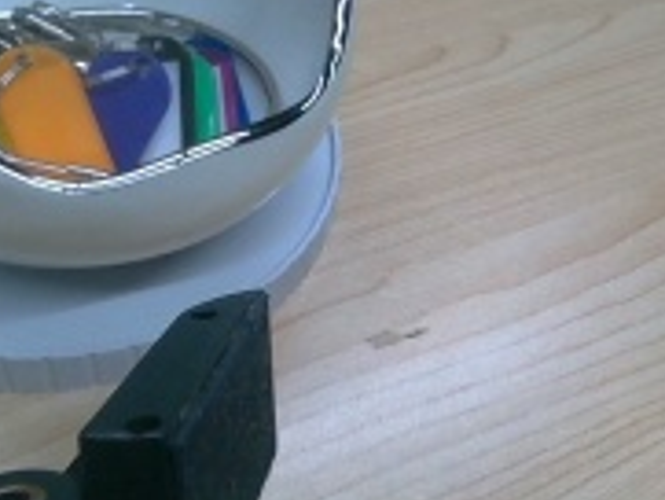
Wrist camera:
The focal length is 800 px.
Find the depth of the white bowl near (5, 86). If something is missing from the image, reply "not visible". From where the picture was taken, the white bowl near (5, 86) is about 0.206 metres away.
